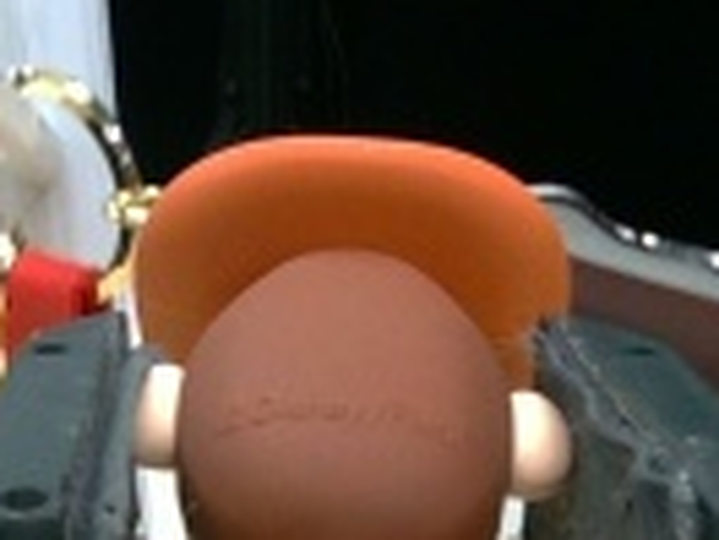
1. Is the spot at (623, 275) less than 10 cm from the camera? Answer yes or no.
no
